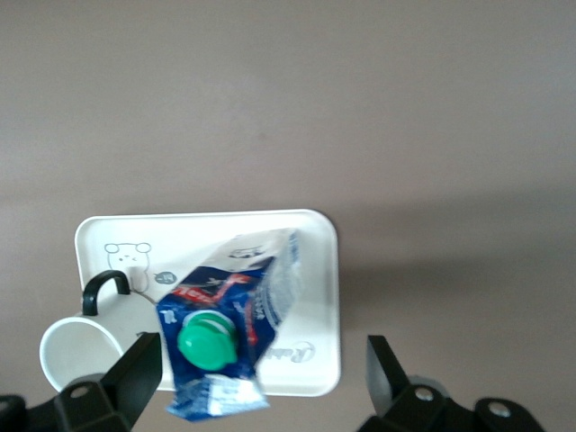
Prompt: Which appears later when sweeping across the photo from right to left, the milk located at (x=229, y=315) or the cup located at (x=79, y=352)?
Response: The cup

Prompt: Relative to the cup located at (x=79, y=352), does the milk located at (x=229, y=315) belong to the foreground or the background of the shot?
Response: The foreground

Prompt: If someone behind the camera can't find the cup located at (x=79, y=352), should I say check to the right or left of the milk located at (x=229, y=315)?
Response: Left

